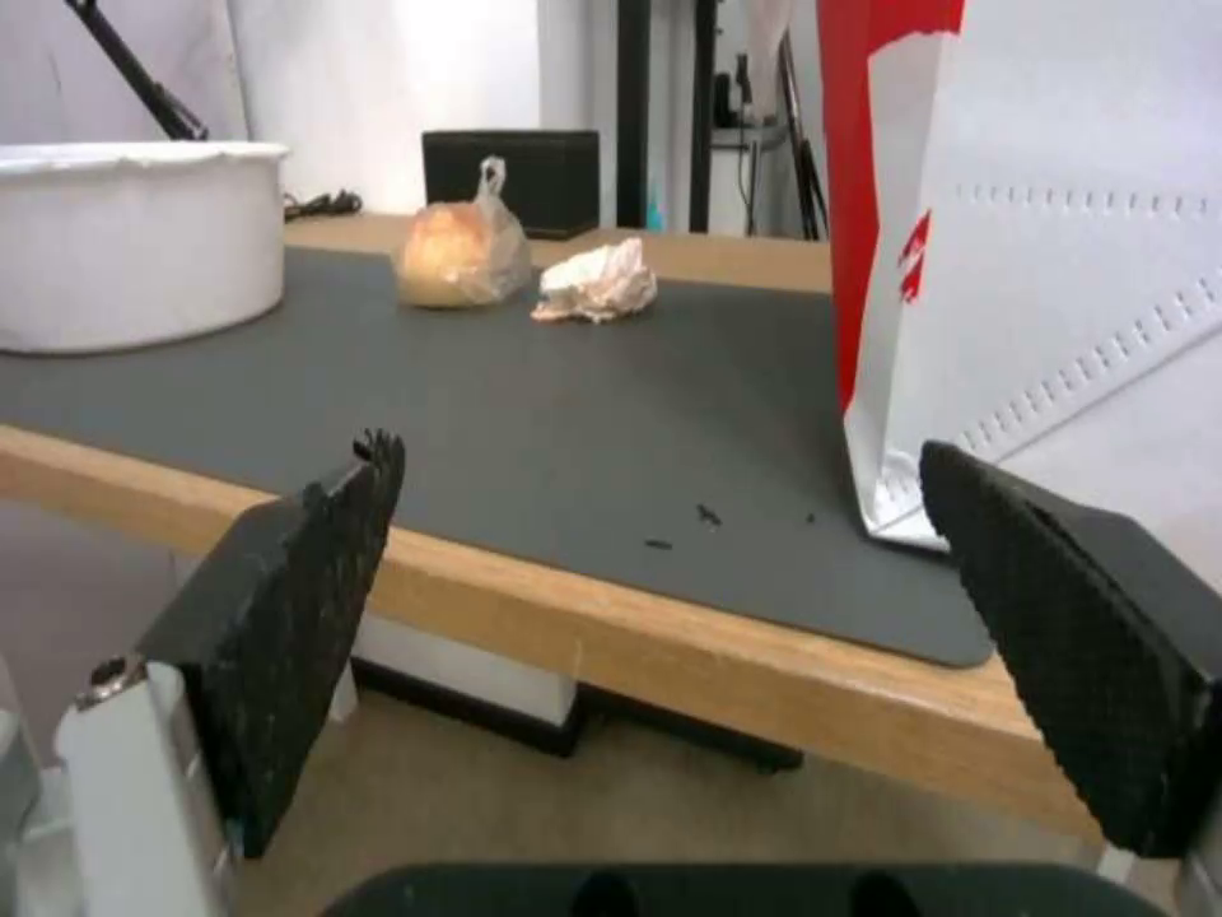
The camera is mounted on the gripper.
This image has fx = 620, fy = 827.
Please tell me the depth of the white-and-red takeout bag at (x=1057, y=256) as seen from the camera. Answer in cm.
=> 18.7 cm
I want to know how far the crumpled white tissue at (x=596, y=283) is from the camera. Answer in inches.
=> 18.3 in
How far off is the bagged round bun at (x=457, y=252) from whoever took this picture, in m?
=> 0.482 m
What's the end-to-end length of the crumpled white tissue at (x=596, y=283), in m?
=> 0.092 m
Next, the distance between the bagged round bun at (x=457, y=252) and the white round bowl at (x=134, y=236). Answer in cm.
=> 20.4 cm
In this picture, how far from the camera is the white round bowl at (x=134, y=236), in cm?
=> 38.8 cm
